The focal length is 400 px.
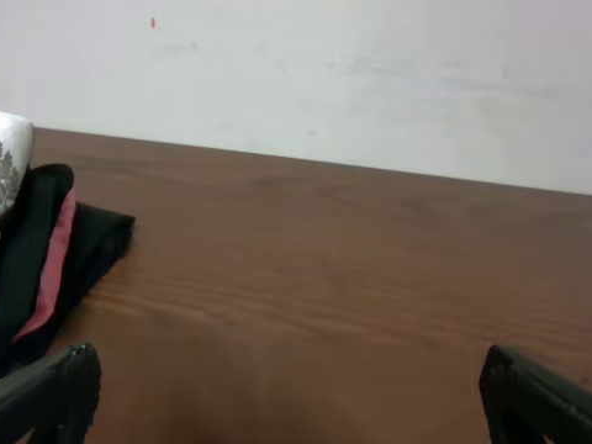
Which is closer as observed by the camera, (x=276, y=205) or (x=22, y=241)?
(x=22, y=241)

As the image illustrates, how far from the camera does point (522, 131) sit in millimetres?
596

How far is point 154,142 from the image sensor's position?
612 millimetres

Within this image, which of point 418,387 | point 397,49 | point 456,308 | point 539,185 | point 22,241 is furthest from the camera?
point 539,185

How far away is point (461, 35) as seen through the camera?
20.79 inches

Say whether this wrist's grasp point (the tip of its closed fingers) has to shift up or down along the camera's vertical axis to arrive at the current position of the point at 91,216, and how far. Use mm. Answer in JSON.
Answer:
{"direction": "up", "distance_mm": 39}

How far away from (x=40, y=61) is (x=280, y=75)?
34.5cm

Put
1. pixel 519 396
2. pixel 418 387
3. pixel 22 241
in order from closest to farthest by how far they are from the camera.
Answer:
pixel 519 396
pixel 22 241
pixel 418 387

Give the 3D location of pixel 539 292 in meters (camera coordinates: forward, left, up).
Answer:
(0.411, -0.248, -0.072)

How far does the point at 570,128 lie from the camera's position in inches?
23.39

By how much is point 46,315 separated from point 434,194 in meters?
0.49

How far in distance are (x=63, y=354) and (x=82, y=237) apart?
28.6 centimetres

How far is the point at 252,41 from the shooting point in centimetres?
53.8

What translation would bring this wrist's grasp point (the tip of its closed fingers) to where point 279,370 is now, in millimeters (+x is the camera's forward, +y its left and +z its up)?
(197, 9, -75)

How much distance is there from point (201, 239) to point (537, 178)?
53.3cm

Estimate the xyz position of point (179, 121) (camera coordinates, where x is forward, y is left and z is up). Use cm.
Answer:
(60.0, 17.6, 15.2)

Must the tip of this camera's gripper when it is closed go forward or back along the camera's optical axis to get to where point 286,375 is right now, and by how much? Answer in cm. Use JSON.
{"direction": "forward", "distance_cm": 19.4}

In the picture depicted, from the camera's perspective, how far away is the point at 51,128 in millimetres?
610

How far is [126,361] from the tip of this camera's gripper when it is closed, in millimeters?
229

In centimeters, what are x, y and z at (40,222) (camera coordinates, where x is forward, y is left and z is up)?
(26.0, 17.0, 0.0)

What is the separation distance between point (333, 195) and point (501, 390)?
454 mm

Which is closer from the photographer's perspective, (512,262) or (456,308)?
(456,308)

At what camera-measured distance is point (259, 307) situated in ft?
1.12

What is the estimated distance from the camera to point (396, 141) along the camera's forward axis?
0.61 m

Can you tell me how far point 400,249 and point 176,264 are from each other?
0.24m

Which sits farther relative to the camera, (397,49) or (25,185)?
(397,49)

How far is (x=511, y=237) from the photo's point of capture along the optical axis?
1.638 feet
